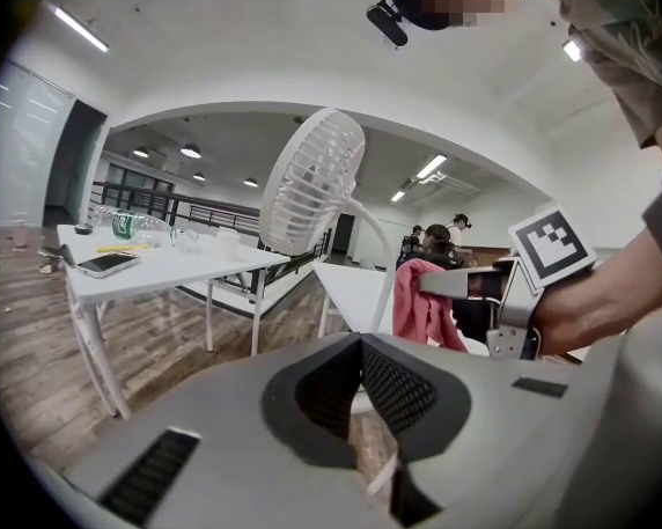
What is the depth value of point (338, 178)?
126 millimetres.
By how much does the camera's distance to point (470, 239) exceed its distance to point (323, 132)?
3081 millimetres.
How far apart, point to point, are point (323, 132) and point (226, 270)?
459 millimetres.
Tell me the distance from the viewpoint to point (227, 299).
1701 millimetres.
